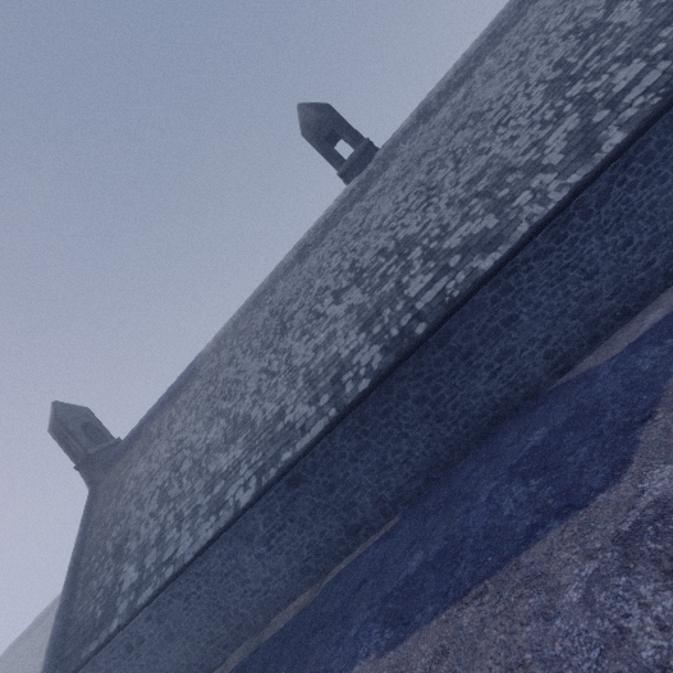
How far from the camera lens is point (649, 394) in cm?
593

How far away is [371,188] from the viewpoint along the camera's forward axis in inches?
606

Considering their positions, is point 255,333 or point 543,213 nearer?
point 543,213

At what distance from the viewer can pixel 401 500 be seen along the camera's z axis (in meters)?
10.6

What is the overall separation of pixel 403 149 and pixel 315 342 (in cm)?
827

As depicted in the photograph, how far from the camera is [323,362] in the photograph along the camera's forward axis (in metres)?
12.1

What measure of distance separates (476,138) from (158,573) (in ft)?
54.2

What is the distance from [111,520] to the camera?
1752cm

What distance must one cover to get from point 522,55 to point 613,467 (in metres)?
12.7

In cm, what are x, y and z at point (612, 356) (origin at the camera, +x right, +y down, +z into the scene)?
(550, 38, 792)

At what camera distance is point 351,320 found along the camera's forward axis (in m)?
12.0

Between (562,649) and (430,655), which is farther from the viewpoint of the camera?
(430,655)

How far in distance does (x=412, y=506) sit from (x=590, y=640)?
670 cm

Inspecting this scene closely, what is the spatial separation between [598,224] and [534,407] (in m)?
4.23

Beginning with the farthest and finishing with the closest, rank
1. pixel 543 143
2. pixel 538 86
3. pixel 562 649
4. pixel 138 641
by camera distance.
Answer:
pixel 138 641 → pixel 538 86 → pixel 543 143 → pixel 562 649

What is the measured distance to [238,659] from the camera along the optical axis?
11613mm

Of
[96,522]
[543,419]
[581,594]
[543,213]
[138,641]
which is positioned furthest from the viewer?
[96,522]

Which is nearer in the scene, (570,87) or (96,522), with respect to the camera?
(570,87)

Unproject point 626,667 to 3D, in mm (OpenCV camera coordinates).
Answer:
(2347, 2669, 3300)

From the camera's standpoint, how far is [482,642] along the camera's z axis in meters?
4.78

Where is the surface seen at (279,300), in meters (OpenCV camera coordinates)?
(-2.23, -1.47, 16.29)

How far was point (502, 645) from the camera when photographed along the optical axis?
178 inches

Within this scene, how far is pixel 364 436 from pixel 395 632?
4660mm
